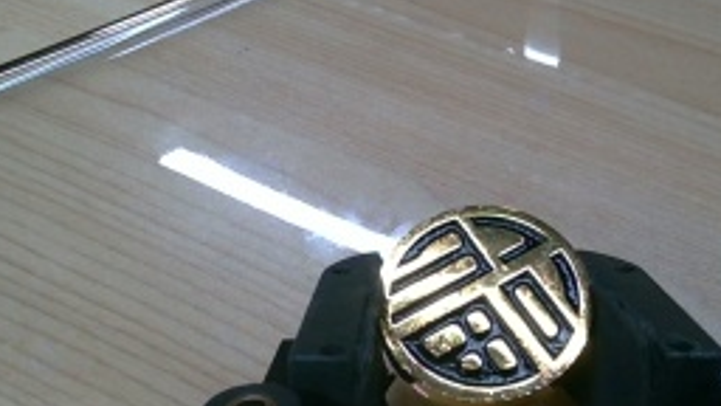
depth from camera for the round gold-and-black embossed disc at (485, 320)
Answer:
about 0.08 meters
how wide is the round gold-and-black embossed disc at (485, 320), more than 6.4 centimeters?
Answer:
no
